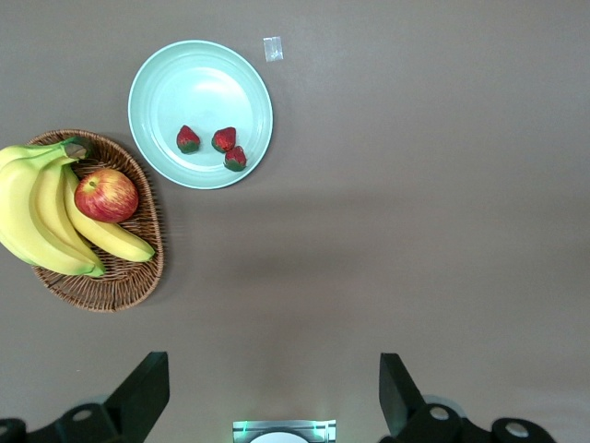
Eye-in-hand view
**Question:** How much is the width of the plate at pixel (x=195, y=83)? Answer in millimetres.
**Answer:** Around 198 mm, I'd say.

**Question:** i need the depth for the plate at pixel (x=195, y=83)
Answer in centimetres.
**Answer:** 49.6 cm.

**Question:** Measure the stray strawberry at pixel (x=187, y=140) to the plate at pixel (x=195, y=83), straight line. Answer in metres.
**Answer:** roughly 0.082 m

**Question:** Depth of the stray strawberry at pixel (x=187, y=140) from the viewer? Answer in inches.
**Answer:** 19.3 in or so.

